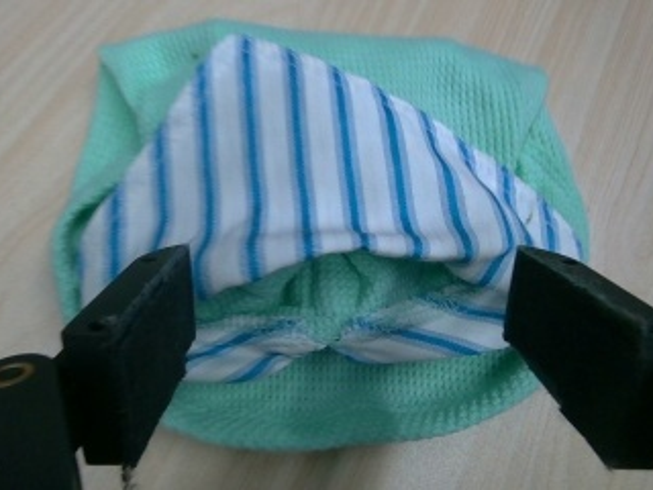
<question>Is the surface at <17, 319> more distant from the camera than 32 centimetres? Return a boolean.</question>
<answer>False</answer>
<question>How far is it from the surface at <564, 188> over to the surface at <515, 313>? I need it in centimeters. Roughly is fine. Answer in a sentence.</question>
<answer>Going straight from the surface at <564, 188> to the surface at <515, 313> covers 9 centimetres.</answer>
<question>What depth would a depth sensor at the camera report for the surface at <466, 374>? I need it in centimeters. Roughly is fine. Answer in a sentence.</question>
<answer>Along the camera's viewing axis, the surface at <466, 374> is 13 centimetres out.</answer>
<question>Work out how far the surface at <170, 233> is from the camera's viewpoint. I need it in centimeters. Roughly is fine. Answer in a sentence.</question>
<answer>From where the picture was taken, the surface at <170, 233> is about 11 centimetres away.</answer>
